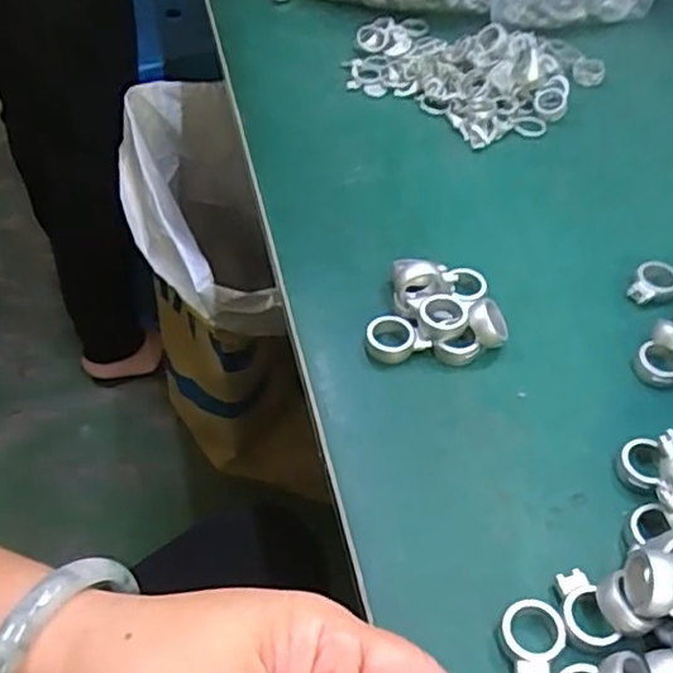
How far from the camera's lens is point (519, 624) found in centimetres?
28.3

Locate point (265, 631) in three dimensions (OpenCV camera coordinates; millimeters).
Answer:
(-20, 84, 196)

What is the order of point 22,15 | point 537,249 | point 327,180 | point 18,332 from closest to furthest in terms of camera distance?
point 537,249, point 327,180, point 22,15, point 18,332

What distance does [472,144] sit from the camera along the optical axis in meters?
0.51

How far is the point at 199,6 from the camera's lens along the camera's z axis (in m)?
1.13

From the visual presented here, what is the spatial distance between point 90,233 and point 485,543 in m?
1.28

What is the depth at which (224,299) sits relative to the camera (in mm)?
705

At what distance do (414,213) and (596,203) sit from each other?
12.5 centimetres

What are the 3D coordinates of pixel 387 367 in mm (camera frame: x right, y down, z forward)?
(28, 17, 377)

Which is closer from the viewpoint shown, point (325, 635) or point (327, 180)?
point (325, 635)

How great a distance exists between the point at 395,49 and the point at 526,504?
402 millimetres

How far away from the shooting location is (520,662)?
26.4cm

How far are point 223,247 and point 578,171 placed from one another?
670mm

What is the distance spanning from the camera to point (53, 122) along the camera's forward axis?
115.3 cm

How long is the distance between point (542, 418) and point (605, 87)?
1.126 feet

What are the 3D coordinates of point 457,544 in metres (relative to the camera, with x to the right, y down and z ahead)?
(0.055, 0.094, 0.312)

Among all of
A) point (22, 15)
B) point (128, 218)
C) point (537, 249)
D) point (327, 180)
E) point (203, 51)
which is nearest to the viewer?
point (537, 249)

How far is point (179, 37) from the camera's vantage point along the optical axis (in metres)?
1.10

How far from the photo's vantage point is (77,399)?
1.29m

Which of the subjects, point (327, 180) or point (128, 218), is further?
point (128, 218)

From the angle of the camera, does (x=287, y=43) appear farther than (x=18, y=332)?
No

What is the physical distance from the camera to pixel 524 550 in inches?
12.09

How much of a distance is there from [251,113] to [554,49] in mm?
263
